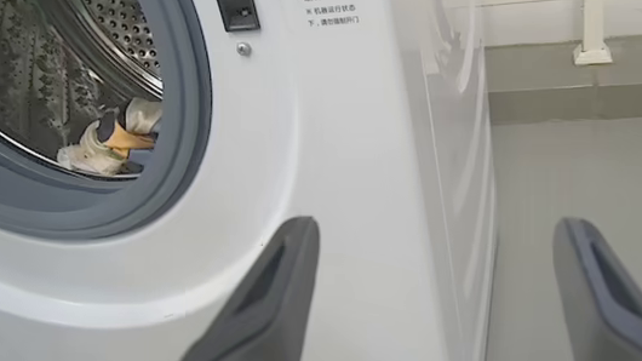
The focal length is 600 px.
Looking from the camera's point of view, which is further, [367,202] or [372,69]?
[367,202]

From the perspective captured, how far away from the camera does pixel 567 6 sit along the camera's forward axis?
107.8 cm

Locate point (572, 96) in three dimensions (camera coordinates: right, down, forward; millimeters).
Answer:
(445, -147, 1005)

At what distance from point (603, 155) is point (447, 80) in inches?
24.23

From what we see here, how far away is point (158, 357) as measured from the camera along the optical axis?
0.527 m

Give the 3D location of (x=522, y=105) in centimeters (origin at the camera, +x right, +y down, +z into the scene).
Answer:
(36.3, -13.3, 103.9)

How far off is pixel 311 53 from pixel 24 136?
0.349 metres

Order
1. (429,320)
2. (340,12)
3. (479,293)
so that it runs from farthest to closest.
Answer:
(479,293) > (429,320) > (340,12)

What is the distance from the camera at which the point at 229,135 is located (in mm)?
400

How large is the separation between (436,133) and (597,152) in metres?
0.663

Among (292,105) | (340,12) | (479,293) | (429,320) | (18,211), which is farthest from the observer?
(479,293)

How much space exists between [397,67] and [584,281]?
0.247 meters

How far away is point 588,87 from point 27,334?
883mm

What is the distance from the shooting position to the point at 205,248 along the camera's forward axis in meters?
0.463

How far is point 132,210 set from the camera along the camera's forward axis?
46.3cm

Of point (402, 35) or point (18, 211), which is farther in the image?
point (18, 211)

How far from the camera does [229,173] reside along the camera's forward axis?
0.417m

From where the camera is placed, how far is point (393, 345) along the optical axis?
44.1 centimetres

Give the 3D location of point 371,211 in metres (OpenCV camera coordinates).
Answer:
(0.032, 0.020, 0.378)

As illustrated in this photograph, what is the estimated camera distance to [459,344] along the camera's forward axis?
479 millimetres

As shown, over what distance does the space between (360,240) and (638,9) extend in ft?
3.349

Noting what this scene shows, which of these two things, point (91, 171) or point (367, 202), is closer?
point (367, 202)

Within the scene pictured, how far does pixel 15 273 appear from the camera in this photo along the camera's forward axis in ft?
1.792
